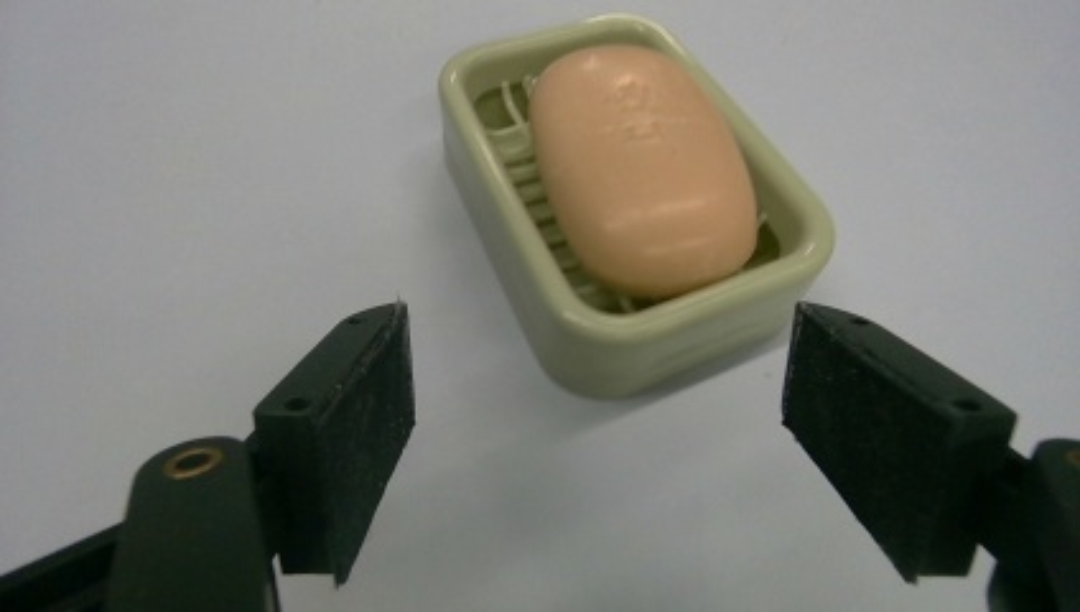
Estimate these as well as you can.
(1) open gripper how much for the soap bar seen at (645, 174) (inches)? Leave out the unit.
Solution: 2.2
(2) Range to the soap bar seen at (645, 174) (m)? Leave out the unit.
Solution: 0.146
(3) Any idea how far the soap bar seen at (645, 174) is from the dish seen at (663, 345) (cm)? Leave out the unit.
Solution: 4.5
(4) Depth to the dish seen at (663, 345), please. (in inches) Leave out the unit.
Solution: 5.6
